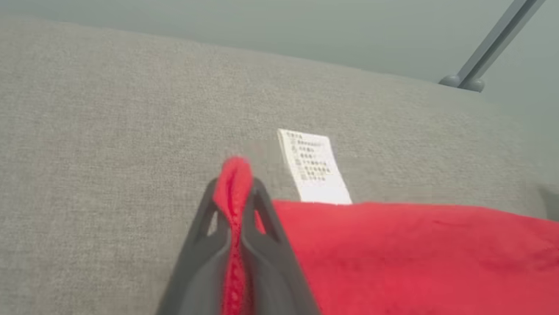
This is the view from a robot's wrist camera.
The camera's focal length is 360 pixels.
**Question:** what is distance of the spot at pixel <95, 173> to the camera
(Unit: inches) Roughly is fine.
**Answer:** 7 inches

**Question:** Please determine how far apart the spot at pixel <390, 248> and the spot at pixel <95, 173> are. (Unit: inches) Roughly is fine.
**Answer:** 6 inches

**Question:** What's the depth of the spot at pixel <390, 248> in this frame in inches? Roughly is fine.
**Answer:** 7 inches

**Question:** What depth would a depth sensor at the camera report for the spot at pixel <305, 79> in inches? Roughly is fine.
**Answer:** 13 inches

